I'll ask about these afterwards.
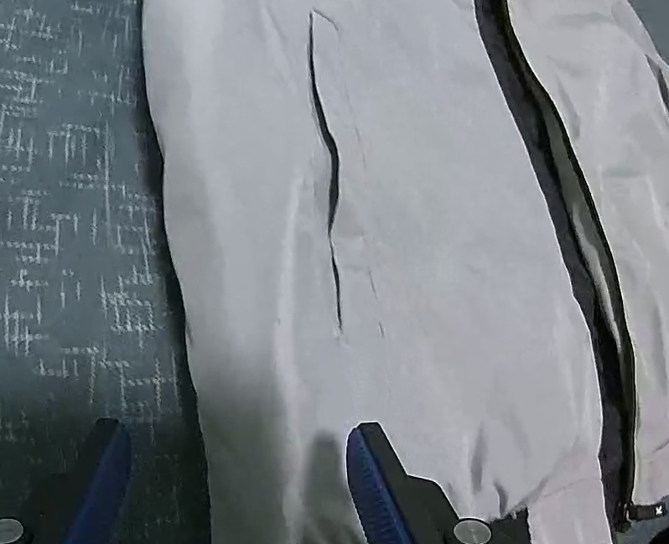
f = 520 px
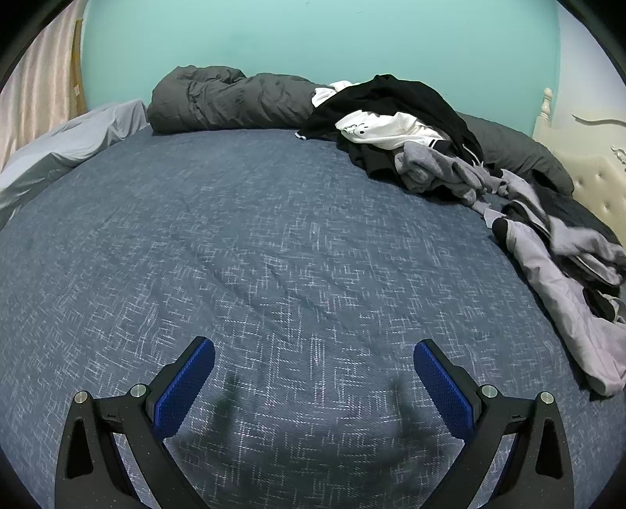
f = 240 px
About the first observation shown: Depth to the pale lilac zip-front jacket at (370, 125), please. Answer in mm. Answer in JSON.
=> {"answer_mm": 196}
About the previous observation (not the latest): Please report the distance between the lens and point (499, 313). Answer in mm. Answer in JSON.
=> {"answer_mm": 195}
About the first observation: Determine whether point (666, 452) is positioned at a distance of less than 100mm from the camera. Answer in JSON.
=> {"answer": false}
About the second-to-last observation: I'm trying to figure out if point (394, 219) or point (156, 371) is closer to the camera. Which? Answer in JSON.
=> {"answer": "point (156, 371)"}
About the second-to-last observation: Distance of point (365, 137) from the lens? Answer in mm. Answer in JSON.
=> {"answer_mm": 191}
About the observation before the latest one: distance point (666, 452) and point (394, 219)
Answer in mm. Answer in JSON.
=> {"answer_mm": 224}
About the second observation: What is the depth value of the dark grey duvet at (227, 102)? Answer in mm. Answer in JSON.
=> {"answer_mm": 554}
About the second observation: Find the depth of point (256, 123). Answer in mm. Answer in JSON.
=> {"answer_mm": 606}
